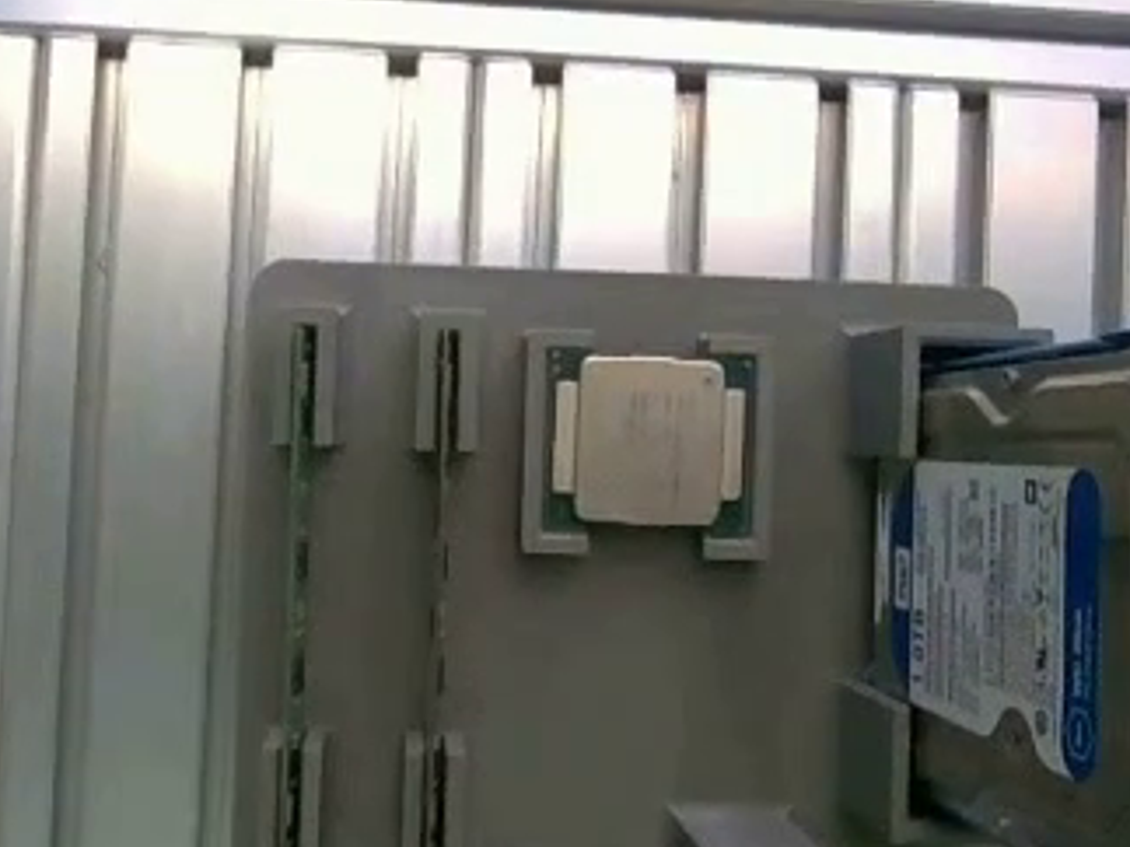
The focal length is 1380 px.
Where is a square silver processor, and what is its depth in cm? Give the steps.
Position in the image: (652, 411)
Opposite edges: (641, 358), (641, 523)
Size in pixels = 523 − 358 = 165 px
Real size ≈ 4.2 cm
Depth = focal length × real size ÷ size in pixels = 1380 × 4.2 ÷ 165 = 35.1 cm
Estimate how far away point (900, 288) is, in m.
0.376
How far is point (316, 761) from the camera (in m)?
0.346
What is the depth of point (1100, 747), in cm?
25.0
